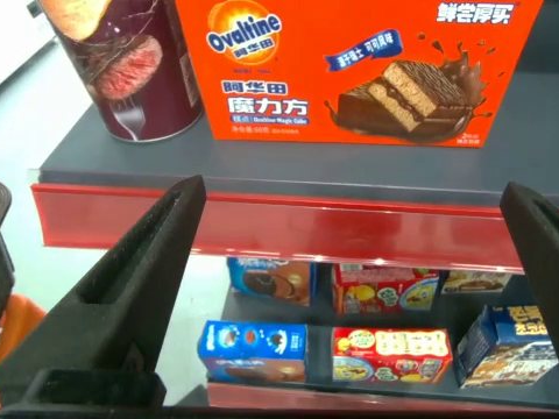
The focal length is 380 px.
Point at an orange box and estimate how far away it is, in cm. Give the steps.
Pixel: (365, 71)
Edges: (196, 73), (511, 73)
Size in pixels = 511 - 196 = 315 px
Real size ≈ 16.8 cm
Distance = focal length * real size / size in pixels = 380 * 16.8 / 315 = 20.3 cm
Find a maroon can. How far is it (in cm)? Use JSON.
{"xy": [119, 34], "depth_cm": 19.8}
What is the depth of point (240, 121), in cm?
23.3
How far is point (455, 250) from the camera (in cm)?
22.2
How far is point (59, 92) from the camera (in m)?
1.740
